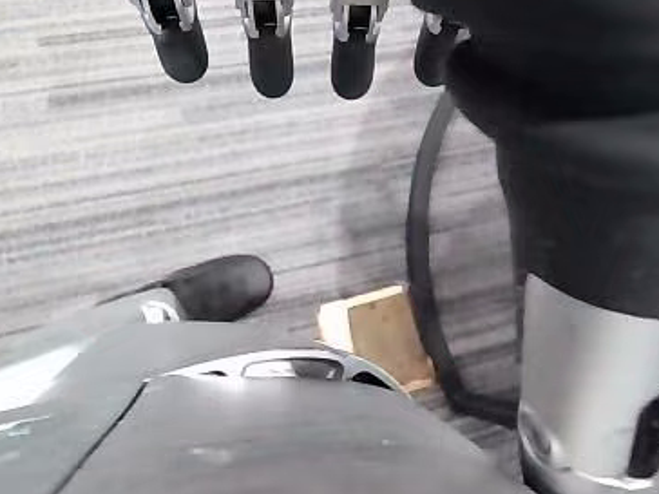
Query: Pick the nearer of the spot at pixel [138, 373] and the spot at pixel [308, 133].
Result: the spot at pixel [138, 373]
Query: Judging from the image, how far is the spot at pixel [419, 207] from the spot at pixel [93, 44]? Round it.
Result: 38cm
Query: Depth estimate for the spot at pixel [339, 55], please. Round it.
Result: 18cm
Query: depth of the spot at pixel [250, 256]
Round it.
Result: 54cm
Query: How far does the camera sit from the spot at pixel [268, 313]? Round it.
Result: 55cm
